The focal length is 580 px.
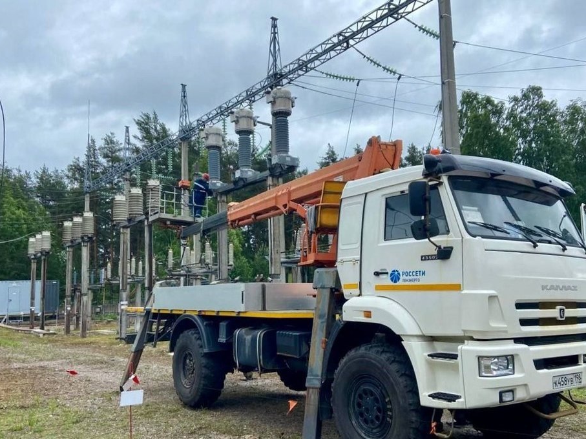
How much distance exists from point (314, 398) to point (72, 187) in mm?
57141

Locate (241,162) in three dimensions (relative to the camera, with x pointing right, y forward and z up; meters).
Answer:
(-1.53, 17.46, 1.72)

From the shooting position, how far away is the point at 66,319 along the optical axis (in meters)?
28.2

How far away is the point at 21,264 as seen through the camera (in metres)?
51.6

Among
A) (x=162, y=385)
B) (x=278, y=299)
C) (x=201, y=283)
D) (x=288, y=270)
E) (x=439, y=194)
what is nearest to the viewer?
(x=439, y=194)

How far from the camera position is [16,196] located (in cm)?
5899

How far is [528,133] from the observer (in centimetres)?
3306

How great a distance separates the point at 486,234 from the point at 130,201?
19.6 m

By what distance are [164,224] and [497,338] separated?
16.9 metres

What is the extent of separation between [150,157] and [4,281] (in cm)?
1827

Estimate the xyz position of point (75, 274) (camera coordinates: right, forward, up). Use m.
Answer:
(-12.95, 34.63, -3.25)

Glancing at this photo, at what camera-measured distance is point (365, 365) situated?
5.72 metres

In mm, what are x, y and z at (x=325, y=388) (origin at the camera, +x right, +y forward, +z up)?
(355, 6381, -1863)

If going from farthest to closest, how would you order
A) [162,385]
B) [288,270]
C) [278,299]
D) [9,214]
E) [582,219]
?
[9,214], [288,270], [162,385], [278,299], [582,219]

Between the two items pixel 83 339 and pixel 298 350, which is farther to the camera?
pixel 83 339

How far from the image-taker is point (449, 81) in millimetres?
9745

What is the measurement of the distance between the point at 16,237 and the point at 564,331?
175 ft

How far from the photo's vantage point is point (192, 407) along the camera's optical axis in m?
9.13

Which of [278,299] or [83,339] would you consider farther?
[83,339]

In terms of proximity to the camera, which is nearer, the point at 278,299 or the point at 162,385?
the point at 278,299

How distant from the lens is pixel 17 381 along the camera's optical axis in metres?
12.6

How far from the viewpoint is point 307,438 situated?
20.7 feet

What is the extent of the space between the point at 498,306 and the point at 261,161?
36.4 metres
